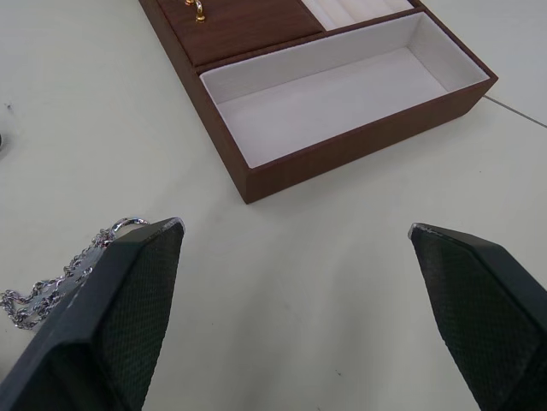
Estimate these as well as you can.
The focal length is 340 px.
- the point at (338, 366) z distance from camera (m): 0.139
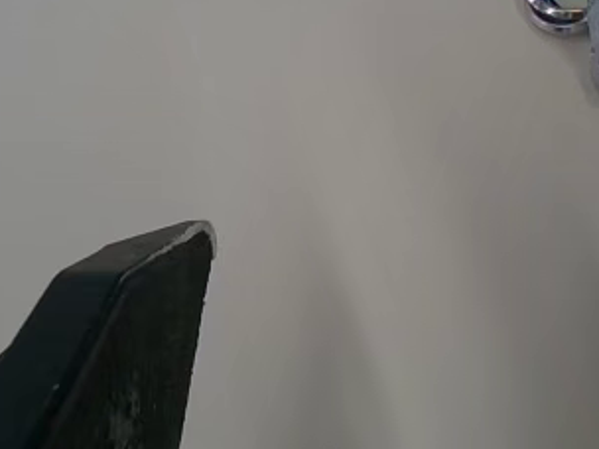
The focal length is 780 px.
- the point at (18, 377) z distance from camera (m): 0.066
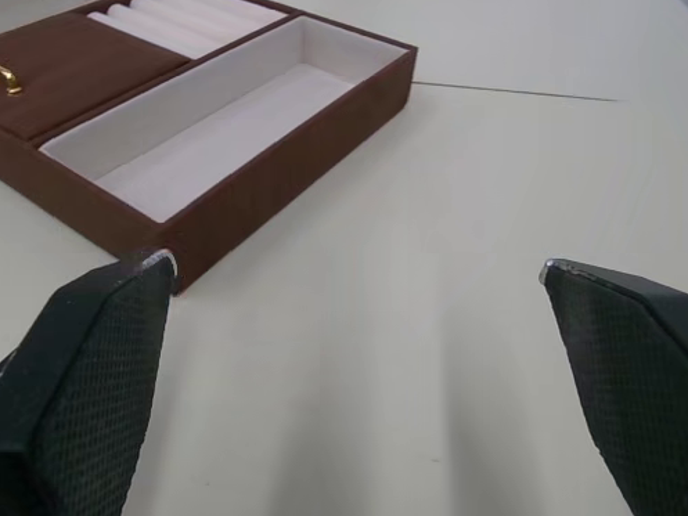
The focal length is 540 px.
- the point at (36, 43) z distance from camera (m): 0.240
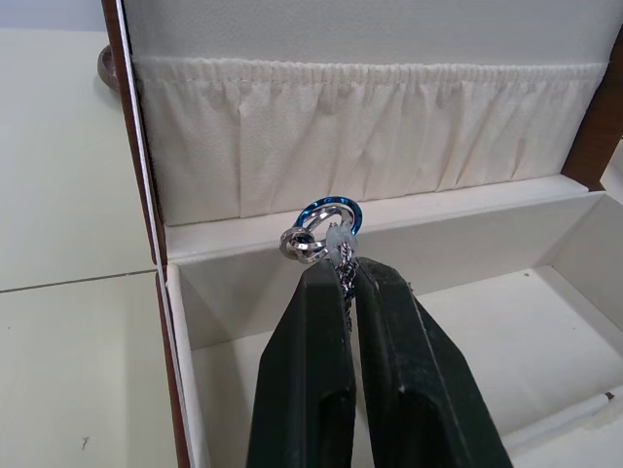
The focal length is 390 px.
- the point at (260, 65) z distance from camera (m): 0.125
